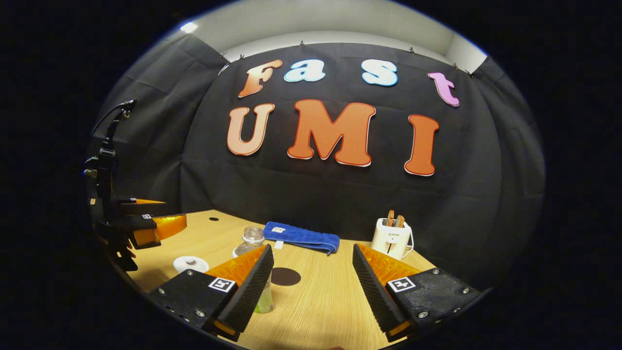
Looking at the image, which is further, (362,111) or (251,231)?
(362,111)

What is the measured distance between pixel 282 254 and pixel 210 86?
139.6cm

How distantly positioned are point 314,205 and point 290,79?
2.530ft

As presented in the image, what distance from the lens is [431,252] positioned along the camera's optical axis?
0.532 meters

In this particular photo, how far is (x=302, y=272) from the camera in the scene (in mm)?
392

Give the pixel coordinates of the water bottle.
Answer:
[253,243]

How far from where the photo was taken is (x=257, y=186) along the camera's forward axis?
73.7cm

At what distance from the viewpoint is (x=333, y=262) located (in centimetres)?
47.7

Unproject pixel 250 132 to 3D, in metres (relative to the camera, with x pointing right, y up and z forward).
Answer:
(-0.329, 0.280, 0.747)

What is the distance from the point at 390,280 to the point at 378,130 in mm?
664

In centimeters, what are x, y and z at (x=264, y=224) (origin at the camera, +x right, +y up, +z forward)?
(-24.6, -26.5, 74.2)

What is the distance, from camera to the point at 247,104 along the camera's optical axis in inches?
29.61

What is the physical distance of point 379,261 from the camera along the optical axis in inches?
3.97

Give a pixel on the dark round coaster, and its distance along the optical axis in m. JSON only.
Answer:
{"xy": [285, 276], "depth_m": 0.360}

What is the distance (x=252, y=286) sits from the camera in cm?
7.4

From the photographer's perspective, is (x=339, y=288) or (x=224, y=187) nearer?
(x=339, y=288)

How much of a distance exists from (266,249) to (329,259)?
0.460m

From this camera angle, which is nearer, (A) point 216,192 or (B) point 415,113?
(B) point 415,113

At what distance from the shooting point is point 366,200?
2.051 ft
